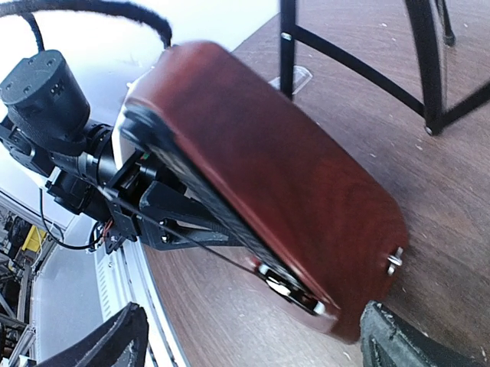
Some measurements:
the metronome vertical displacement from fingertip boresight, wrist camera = 2.0 in up
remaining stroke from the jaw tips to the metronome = 0.4 in
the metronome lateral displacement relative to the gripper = 0.2 in to the right
